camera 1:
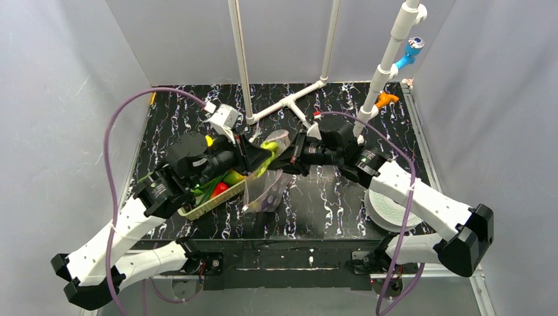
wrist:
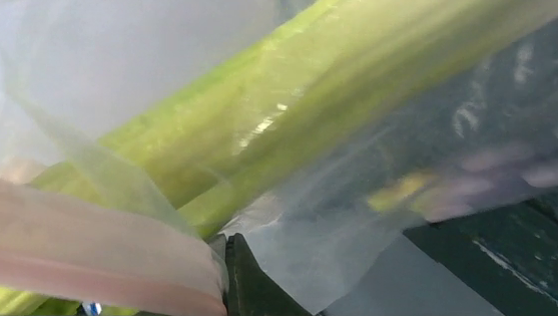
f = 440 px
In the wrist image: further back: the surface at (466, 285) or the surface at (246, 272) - The surface at (466, 285).
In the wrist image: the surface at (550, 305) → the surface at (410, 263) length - 17.9 centimetres.
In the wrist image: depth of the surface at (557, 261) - 37.5 centimetres.
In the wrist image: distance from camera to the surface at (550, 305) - 38.8 centimetres.
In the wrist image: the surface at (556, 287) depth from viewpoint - 38.0 centimetres.
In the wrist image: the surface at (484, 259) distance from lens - 44.1 centimetres.
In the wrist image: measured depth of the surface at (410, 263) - 55.3 centimetres.
